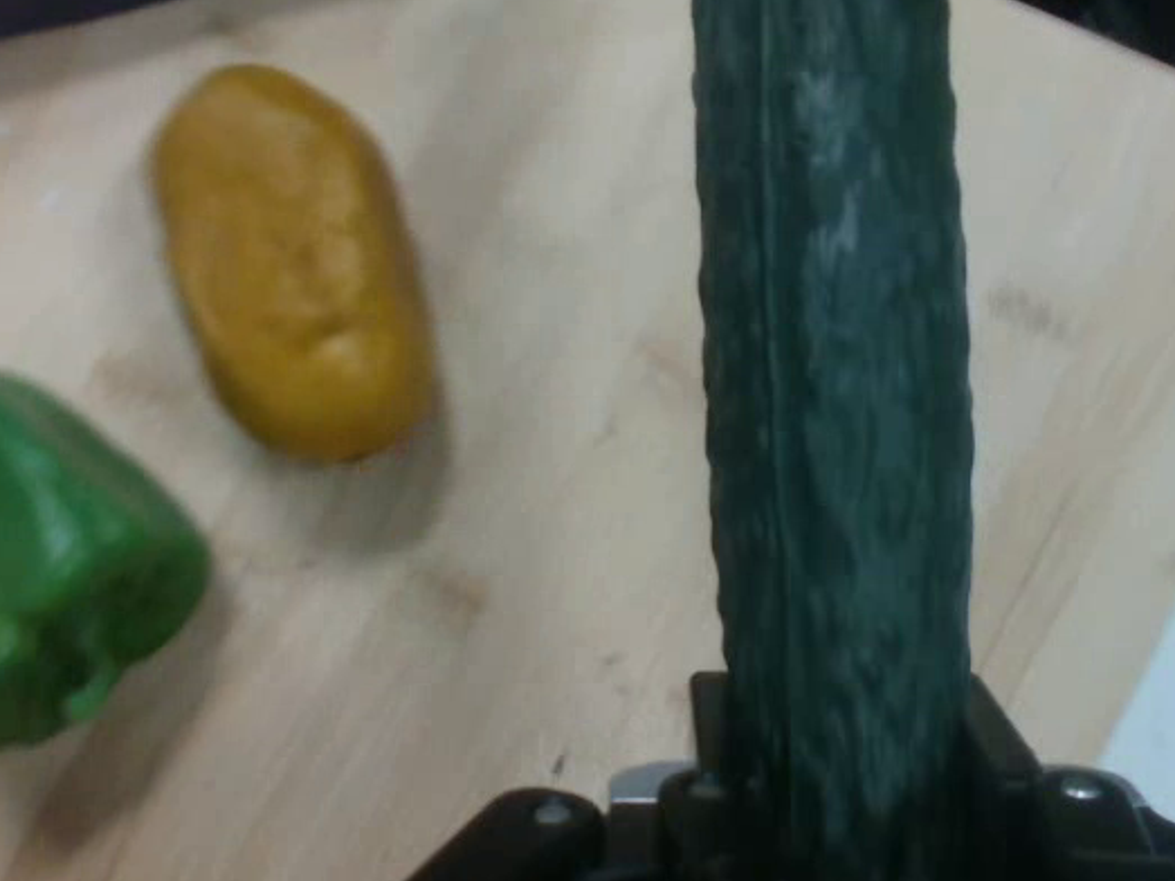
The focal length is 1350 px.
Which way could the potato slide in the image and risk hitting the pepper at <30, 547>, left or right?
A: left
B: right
A
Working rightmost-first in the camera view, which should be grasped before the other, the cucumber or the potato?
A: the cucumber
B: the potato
A
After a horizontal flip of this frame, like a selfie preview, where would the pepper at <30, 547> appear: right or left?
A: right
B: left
A
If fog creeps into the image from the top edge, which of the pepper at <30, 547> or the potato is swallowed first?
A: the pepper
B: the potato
B
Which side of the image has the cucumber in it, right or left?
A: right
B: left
A
